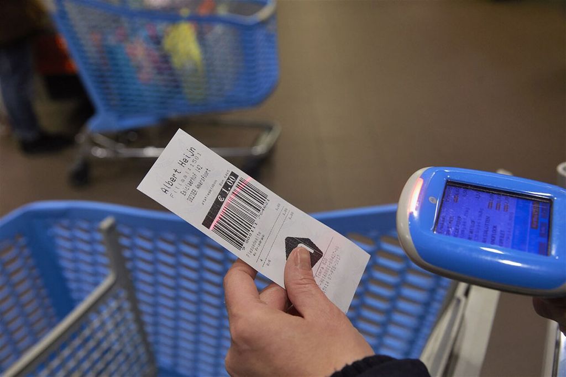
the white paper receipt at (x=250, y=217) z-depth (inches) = 21.0
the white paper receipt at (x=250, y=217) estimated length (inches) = 7.3
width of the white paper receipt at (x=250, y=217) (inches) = 2.2
